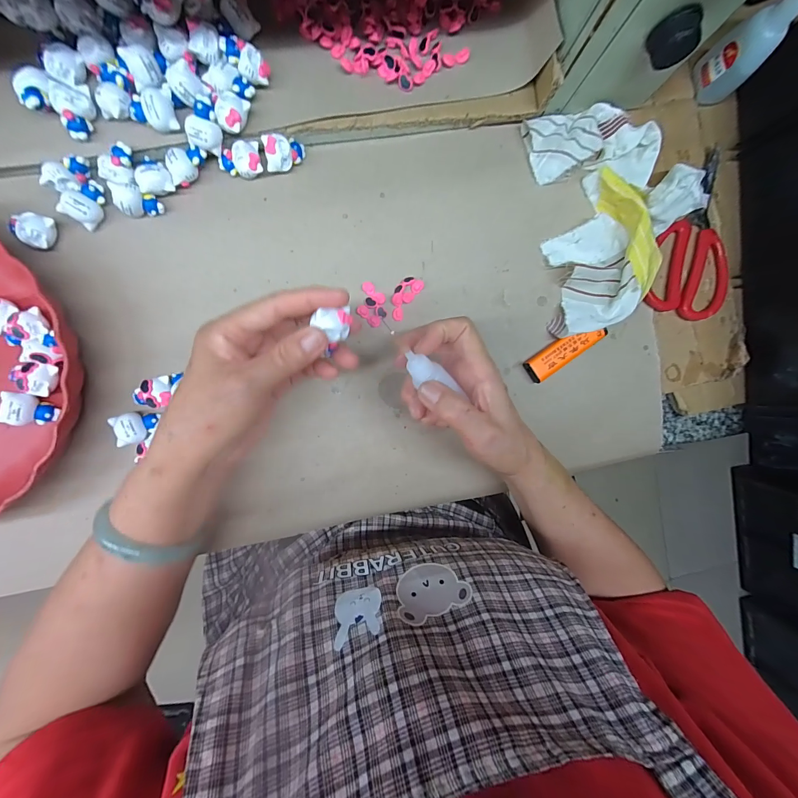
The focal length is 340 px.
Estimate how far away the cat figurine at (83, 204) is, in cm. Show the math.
Edges: (59, 192), (104, 220)
Physical size across the line of sight ≈ 4.2 cm
Apparent size = √((104 − 59)² + (220 − 192)²) = 53 px
Depth = focal length × physical size ÷ apparent size = 340 × 4.2 ÷ 53 = 26.9 cm
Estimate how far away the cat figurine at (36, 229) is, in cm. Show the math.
Edges: (8, 229), (57, 229)
Physical size across the line of sight ≈ 3.9 cm
Apparent size = 57 − 8 = 49 px
Depth = focal length × physical size ÷ apparent size = 340 × 3.9 ÷ 49 = 27.1 cm
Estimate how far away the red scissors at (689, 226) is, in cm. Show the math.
Edges: (716, 150), (680, 319)
Physical size across the line of sight ≈ 16.4 cm
Apparent size = √((716 − 680)² + (319 − 150)²) = 173 px
Depth = focal length × physical size ÷ apparent size = 340 × 16.4 ÷ 173 = 32.2 cm
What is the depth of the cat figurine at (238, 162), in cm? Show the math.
Edges: (218, 160), (261, 160)
Physical size across the line of sight ≈ 3.6 cm
Apparent size = 261 − 218 = 43 px
Depth = focal length × physical size ÷ apparent size = 340 × 3.6 ÷ 43 = 28.5 cm
